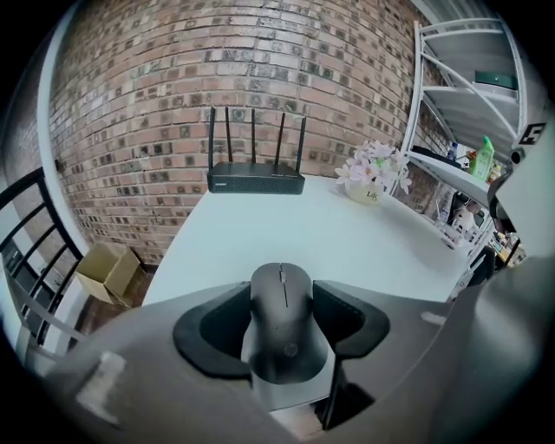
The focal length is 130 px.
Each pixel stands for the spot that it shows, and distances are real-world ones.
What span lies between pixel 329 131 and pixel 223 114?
1.434 ft

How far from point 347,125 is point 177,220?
3.106 ft

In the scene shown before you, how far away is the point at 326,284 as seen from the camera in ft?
0.267

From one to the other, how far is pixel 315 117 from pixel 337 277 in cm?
57.3

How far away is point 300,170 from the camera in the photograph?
56.8 centimetres

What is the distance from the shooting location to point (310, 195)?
0.362m

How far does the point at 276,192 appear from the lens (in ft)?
1.080

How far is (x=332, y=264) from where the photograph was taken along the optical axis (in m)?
0.165

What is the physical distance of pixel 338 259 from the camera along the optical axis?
17.4 centimetres

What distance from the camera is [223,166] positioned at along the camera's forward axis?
1.116 ft

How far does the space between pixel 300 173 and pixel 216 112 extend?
1.396ft

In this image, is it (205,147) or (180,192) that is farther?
(180,192)

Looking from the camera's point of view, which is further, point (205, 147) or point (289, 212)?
point (205, 147)

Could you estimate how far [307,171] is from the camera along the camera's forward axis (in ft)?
1.885

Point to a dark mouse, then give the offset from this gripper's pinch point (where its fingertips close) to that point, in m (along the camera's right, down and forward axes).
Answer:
[282, 321], offset (-0.006, 0.020, -0.031)

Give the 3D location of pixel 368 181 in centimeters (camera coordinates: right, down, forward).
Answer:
(23.4, -9.4, 30.1)

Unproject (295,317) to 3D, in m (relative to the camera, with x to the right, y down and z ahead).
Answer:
(0.011, 0.073, 0.081)

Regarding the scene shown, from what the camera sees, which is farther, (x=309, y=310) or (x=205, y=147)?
(x=205, y=147)
